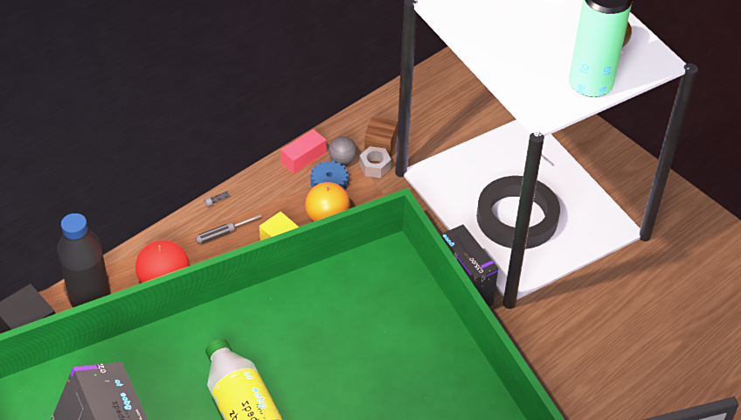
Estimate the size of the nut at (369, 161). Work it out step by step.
Physical size ≈ 4.2 cm
Endpoints: (359, 160), (389, 164)
Apparent size = √((389 − 359)² + (164 − 160)²) = 30 px
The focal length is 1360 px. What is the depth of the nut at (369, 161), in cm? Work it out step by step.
Depth = focal length × physical size / apparent size = 1360 × 4.2 / 30 = 190.4 cm
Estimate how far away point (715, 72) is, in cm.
296.6
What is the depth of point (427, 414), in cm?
164.2
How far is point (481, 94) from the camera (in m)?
2.01
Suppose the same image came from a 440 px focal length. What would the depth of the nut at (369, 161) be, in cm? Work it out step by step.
Depth = focal length × physical size / apparent size = 440 × 4.2 / 30 = 61.6 cm
